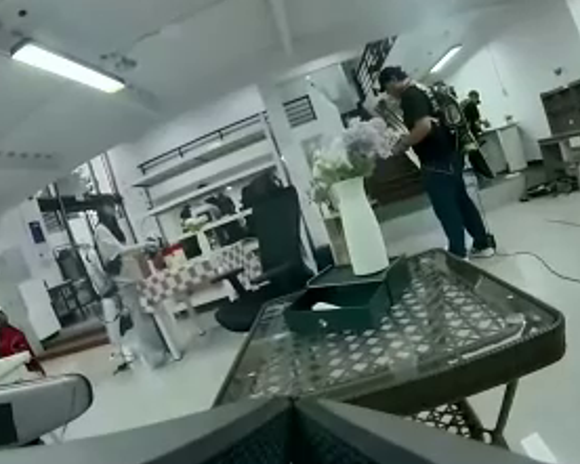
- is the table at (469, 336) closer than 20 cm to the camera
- no
